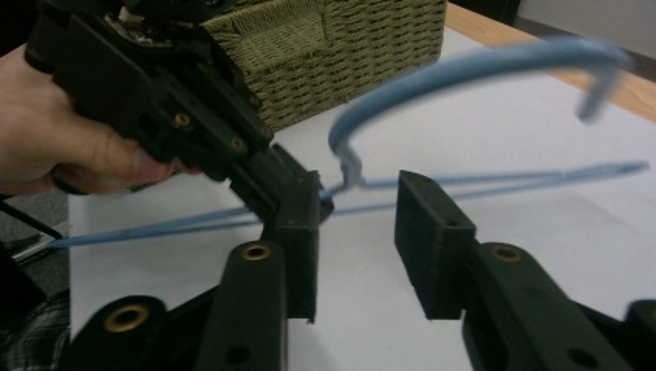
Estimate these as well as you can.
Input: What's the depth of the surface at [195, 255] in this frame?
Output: 10.5 inches
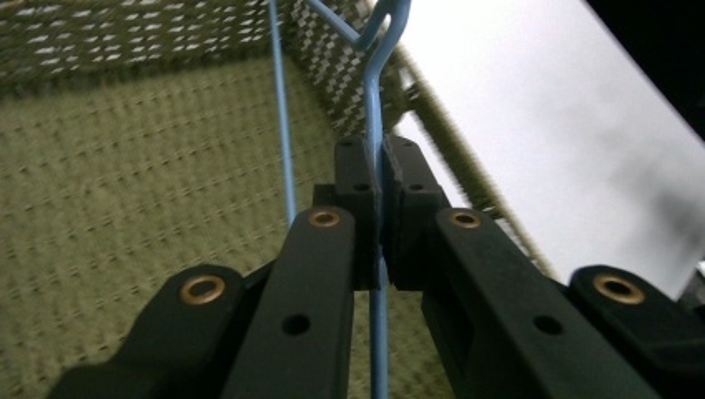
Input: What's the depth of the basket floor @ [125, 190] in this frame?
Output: 9.4 inches
